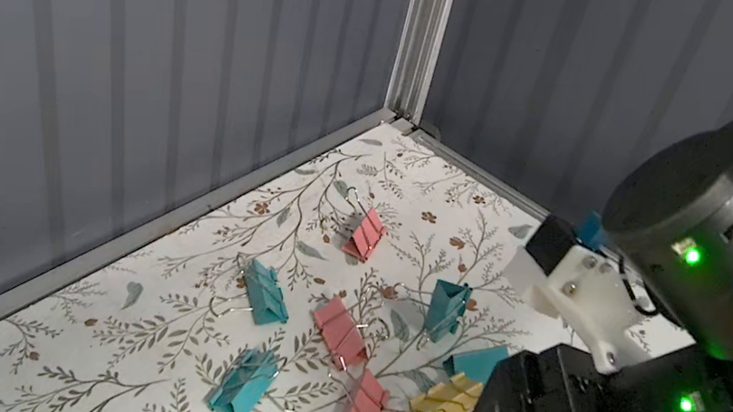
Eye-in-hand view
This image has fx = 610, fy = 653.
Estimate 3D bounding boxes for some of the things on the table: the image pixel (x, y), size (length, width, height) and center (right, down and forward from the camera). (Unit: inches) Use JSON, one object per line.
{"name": "red binder clip", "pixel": [343, 340], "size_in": [1.8, 0.9, 0.6], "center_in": [-0.8, 3.6, 19.5]}

